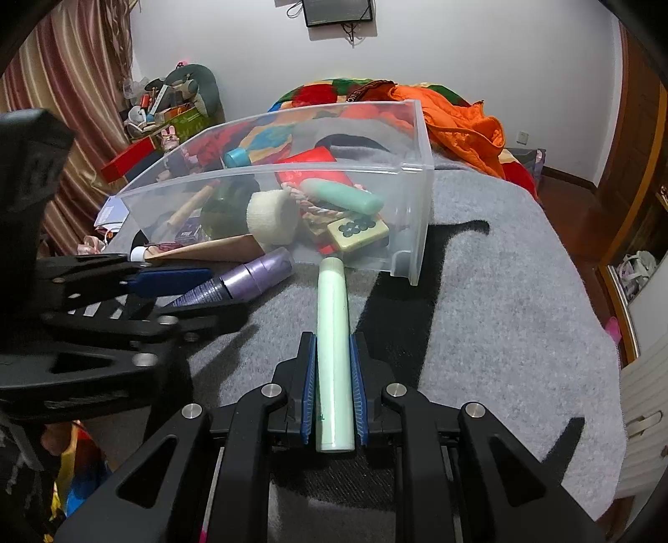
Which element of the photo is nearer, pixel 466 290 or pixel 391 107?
pixel 466 290

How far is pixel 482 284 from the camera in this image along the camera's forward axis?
0.461 feet

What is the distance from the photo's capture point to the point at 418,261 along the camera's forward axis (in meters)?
0.139

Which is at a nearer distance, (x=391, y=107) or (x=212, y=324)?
(x=212, y=324)

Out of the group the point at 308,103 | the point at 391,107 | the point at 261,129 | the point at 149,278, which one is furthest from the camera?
the point at 308,103

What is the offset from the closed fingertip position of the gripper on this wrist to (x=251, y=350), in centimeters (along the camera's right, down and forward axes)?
(-4.3, 0.3, 0.4)

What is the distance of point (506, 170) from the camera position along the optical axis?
20.11 inches

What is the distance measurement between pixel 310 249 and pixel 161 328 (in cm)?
10.1

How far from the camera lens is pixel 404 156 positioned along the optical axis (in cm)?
23.6

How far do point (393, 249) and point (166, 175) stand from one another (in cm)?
24.7

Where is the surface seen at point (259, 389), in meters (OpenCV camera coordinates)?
(-0.023, 0.037, 0.078)

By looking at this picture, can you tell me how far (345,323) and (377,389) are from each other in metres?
0.047

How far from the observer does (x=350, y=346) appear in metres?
0.111

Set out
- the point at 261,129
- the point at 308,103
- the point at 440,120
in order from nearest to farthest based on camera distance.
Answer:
the point at 261,129 < the point at 440,120 < the point at 308,103

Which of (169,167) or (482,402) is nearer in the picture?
(482,402)

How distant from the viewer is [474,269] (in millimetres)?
148

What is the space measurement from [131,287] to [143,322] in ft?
0.187

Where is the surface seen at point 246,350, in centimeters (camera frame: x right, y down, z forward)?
(-4.5, 4.0, 13.4)

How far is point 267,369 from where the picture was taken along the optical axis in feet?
0.408

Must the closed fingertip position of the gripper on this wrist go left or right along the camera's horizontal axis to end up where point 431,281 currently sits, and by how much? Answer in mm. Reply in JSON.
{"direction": "right", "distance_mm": 62}

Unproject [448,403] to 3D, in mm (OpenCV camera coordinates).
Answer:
(57, 59, 102)

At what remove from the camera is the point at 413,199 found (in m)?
0.109

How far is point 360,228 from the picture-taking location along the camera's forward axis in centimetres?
13.6

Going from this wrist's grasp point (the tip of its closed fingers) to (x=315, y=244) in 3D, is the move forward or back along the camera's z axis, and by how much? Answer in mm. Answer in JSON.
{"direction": "forward", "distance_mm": 28}

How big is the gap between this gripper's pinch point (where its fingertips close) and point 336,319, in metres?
0.018

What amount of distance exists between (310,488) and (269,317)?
0.097 meters

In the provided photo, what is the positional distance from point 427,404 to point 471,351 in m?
0.065
